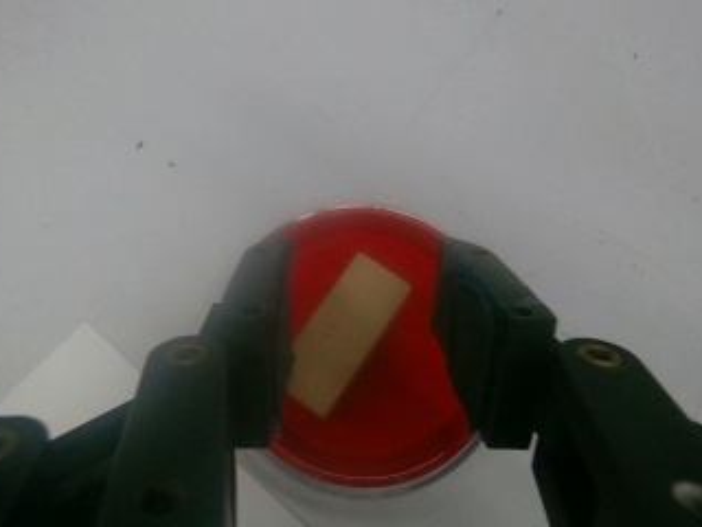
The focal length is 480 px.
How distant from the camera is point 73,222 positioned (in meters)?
0.154

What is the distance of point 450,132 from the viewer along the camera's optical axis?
172mm

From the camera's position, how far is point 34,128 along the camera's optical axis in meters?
0.167

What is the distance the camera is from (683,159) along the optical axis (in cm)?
17.1

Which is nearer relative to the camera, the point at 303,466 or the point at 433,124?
the point at 303,466

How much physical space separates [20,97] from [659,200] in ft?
0.758

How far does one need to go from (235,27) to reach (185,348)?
0.517 feet

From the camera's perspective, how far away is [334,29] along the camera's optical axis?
0.187 metres

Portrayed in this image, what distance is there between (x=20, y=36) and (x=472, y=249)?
197mm

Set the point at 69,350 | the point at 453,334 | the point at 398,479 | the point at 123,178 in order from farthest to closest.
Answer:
1. the point at 123,178
2. the point at 69,350
3. the point at 398,479
4. the point at 453,334

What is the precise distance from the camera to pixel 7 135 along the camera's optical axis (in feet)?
0.542

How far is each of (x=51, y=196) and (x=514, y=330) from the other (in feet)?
0.511

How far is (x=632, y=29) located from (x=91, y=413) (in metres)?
0.237

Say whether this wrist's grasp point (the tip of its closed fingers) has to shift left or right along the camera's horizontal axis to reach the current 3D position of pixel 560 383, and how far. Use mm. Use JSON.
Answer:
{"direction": "right", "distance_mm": 27}

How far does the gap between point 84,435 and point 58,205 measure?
12.4 cm

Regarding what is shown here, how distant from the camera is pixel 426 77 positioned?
18.0 centimetres

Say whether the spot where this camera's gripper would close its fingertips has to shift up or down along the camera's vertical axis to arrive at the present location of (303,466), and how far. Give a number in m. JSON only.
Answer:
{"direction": "down", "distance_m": 0.044}

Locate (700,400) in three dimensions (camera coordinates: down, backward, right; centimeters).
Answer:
(4.0, -14.2, 10.1)

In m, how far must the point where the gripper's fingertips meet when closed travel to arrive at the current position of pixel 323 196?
0.058

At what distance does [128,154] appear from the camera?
16.4cm

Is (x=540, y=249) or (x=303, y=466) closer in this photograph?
(x=303, y=466)

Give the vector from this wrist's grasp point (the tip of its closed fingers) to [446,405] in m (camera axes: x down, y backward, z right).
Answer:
(0.030, -0.012, 0.022)

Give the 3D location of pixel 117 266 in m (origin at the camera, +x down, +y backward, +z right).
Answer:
(0.001, -0.149, -0.075)

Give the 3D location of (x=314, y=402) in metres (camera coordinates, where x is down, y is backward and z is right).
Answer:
(0.034, -0.117, -0.009)

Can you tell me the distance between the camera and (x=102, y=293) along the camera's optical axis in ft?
0.479

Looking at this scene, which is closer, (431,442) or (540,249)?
(431,442)

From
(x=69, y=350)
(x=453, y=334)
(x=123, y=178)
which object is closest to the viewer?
(x=453, y=334)
